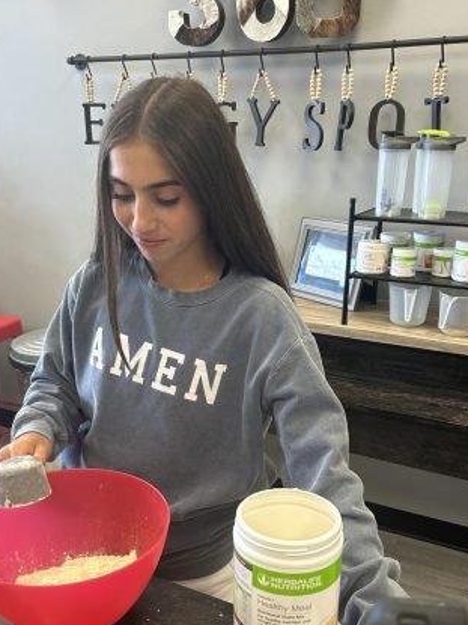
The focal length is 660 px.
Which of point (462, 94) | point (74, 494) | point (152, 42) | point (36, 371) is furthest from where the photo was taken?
point (152, 42)

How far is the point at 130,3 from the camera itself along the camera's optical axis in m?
2.34

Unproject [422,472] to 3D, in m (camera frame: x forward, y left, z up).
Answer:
(2.19, -0.62, -0.53)

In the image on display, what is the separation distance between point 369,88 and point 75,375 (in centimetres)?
133

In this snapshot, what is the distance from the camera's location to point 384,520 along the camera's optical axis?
2265 millimetres

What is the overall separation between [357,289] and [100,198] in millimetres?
1141

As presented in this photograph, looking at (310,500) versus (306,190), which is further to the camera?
(306,190)

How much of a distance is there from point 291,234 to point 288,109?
0.39 metres

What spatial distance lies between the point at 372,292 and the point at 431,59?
2.21ft

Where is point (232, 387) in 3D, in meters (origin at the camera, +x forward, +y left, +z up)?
(1.00, 0.00, -0.11)

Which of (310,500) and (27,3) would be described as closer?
(310,500)

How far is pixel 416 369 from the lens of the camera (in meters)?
1.91

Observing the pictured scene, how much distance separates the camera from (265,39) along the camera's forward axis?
80.0 inches

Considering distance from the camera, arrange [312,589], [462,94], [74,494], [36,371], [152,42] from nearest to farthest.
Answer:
[312,589]
[74,494]
[36,371]
[462,94]
[152,42]

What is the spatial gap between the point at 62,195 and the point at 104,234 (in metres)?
1.71

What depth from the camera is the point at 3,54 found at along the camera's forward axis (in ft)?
8.78

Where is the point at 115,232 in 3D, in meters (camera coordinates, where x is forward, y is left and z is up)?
(1.07, 0.19, 0.13)

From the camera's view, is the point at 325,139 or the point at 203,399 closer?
the point at 203,399

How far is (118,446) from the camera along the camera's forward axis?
3.47 feet

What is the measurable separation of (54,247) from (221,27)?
1.13 metres

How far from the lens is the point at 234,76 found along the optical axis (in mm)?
2206

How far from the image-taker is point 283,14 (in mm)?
1997

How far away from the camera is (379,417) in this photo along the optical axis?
1.83m
